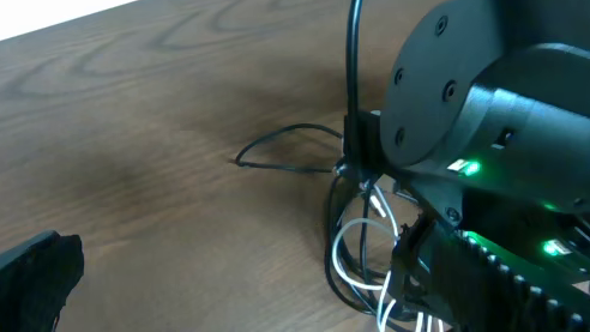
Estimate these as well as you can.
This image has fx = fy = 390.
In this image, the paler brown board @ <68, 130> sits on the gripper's left.
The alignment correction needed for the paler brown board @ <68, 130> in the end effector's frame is 23.4 cm to the left and 15.2 cm down.
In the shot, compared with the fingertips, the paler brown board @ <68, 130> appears higher.
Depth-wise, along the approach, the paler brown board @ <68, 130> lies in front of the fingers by 34.9 cm.
